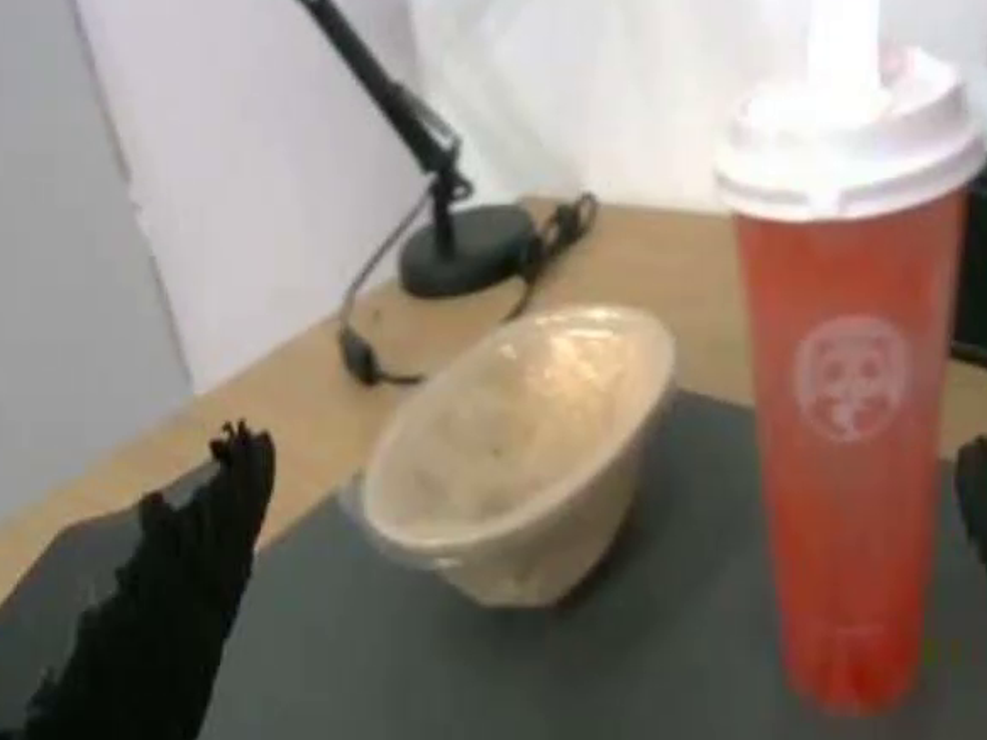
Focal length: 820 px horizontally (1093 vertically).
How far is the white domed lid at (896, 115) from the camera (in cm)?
26.1
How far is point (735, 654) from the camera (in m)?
0.384
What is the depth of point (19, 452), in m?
1.008
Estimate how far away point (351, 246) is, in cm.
119.2
